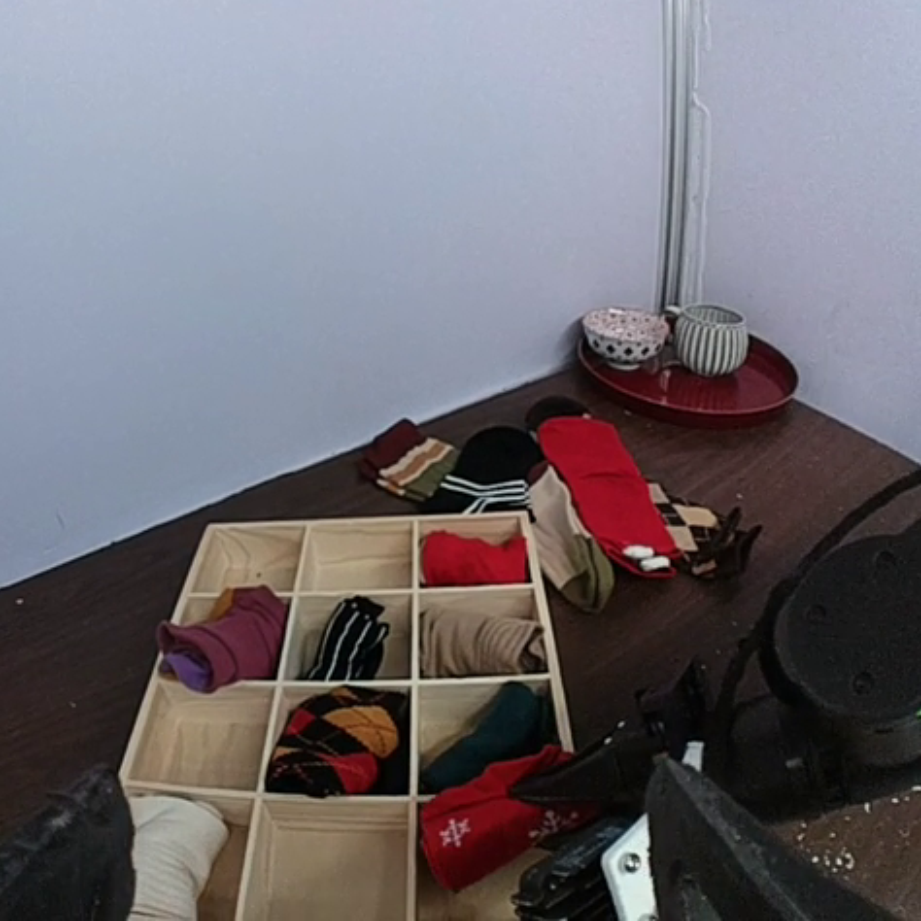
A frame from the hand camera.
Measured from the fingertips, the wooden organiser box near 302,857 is 31 centimeters away.
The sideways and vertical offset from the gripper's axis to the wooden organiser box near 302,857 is 5 centimeters to the left and 27 centimeters down.
